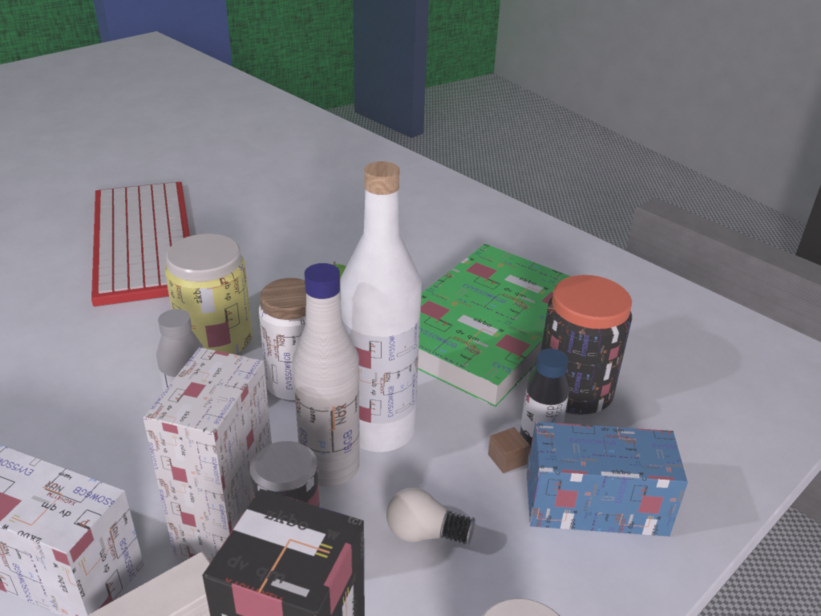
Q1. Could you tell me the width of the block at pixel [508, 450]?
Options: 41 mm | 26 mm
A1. 41 mm

